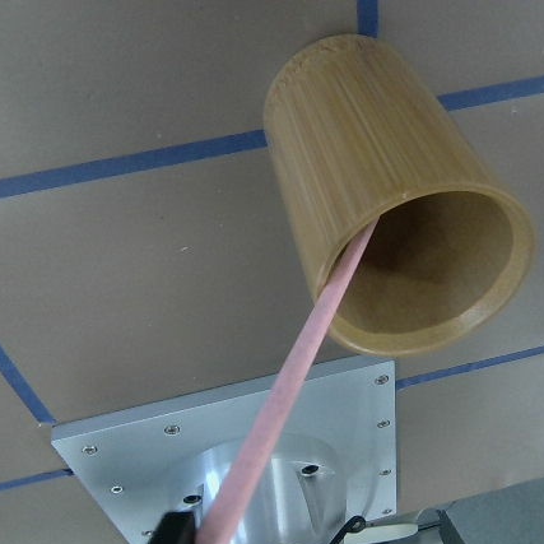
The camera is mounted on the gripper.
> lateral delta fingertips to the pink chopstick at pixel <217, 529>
4 cm to the left
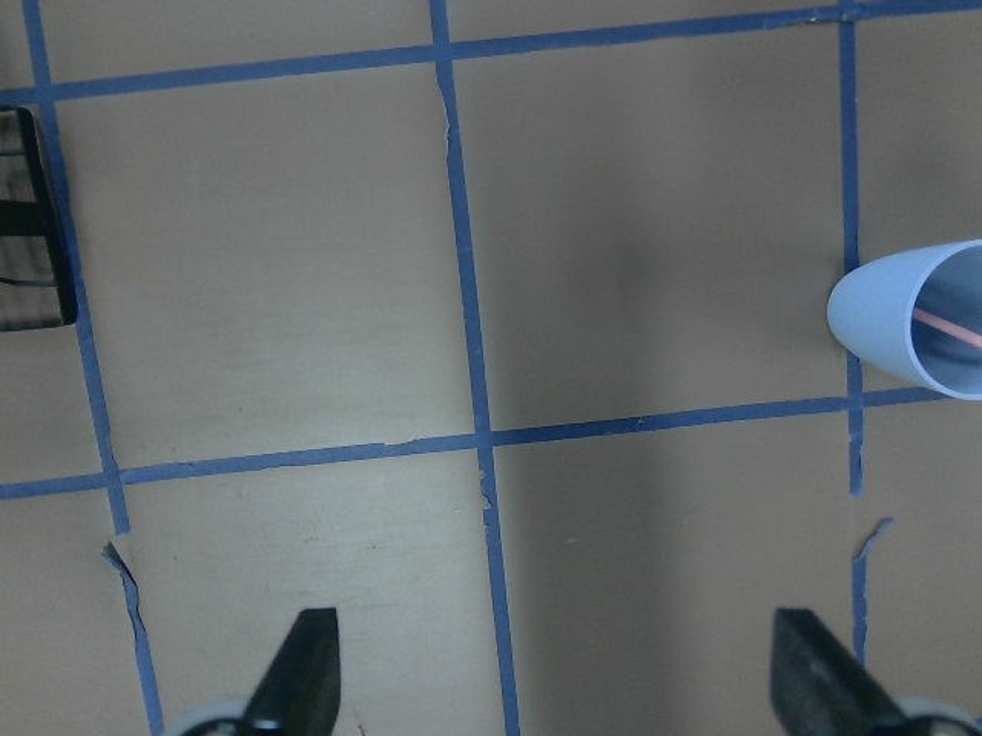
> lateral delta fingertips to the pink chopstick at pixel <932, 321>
25 cm to the right
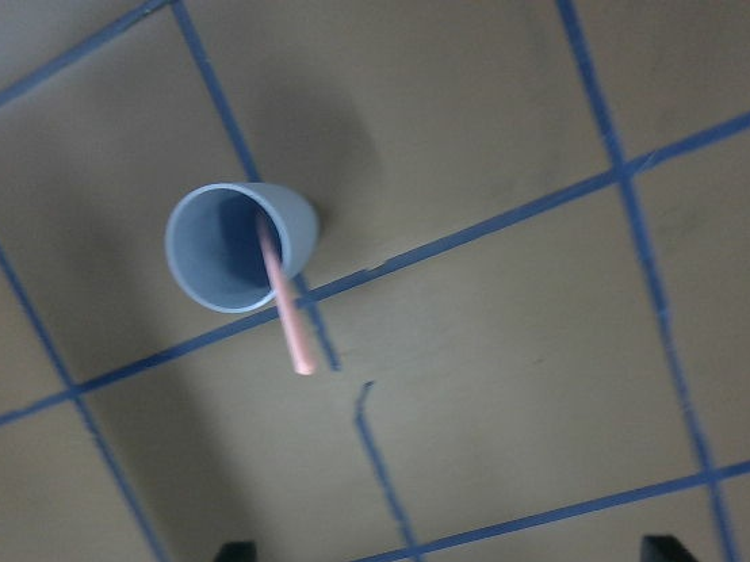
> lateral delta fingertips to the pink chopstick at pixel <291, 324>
7 cm to the left
